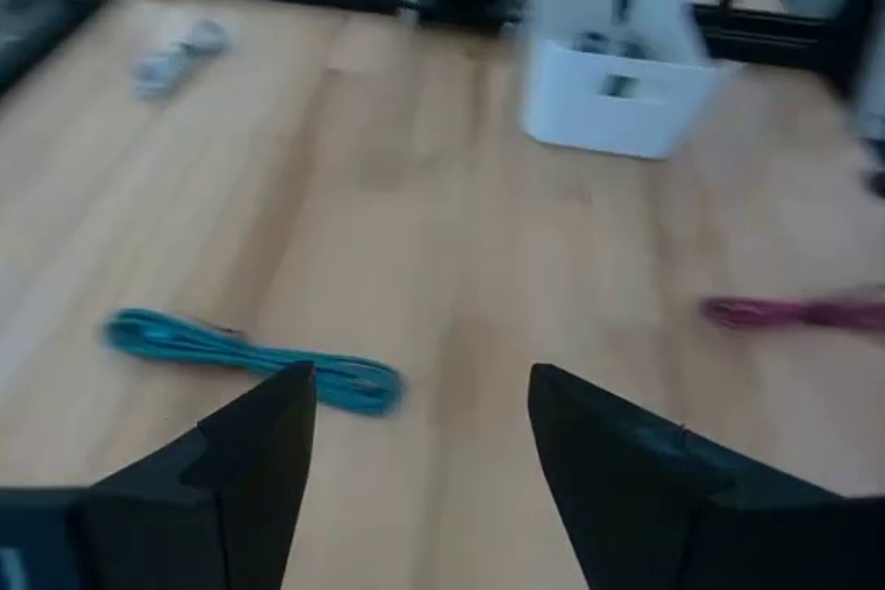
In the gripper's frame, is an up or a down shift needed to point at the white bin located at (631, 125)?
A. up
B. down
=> A. up
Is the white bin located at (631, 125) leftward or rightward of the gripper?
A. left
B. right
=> B. right
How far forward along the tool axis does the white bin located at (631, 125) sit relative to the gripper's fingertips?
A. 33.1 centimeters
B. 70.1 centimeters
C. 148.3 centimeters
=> A. 33.1 centimeters
